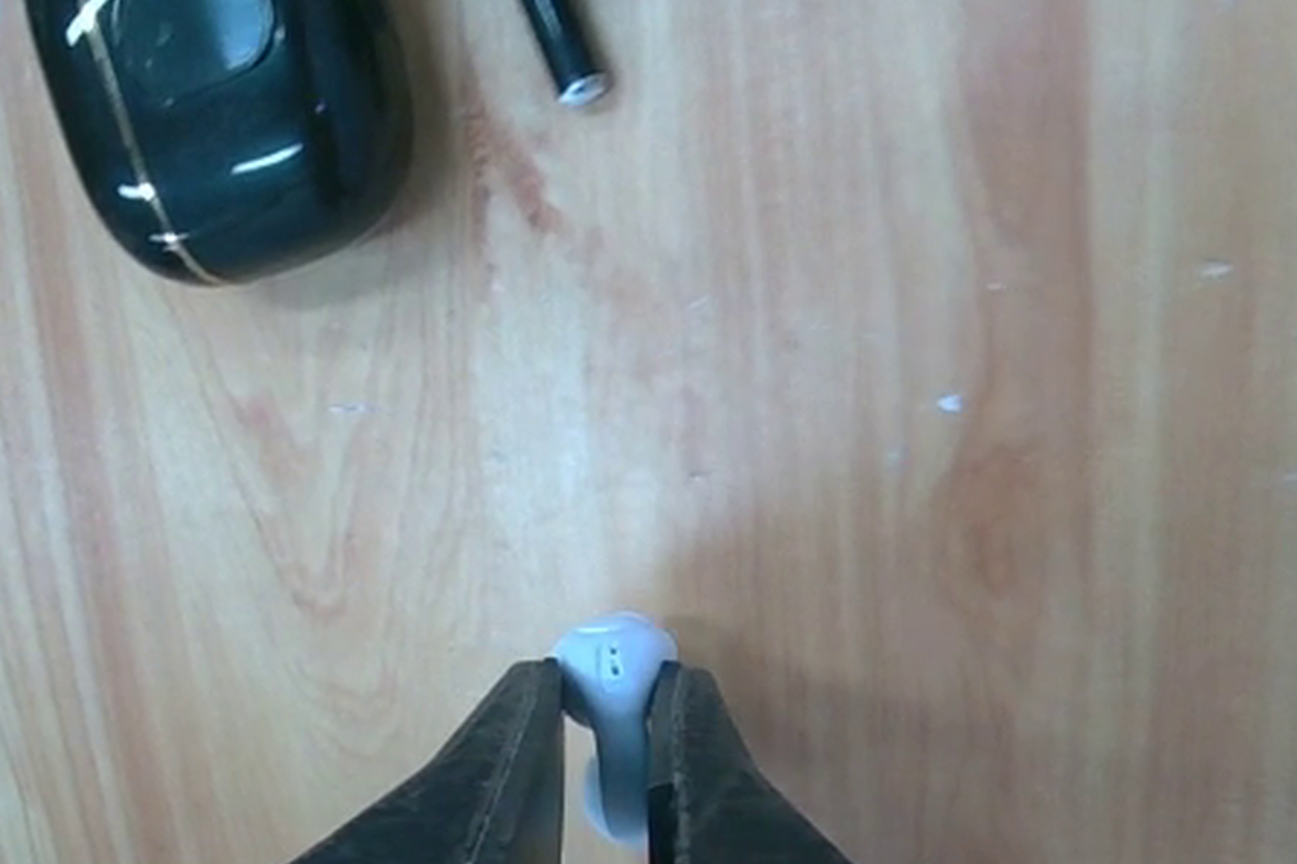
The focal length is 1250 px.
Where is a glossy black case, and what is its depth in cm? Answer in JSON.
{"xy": [222, 62], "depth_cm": 14.1}
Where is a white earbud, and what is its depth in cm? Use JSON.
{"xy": [615, 653], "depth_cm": 14.2}
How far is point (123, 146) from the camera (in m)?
0.148
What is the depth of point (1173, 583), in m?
0.141
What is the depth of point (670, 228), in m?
0.151
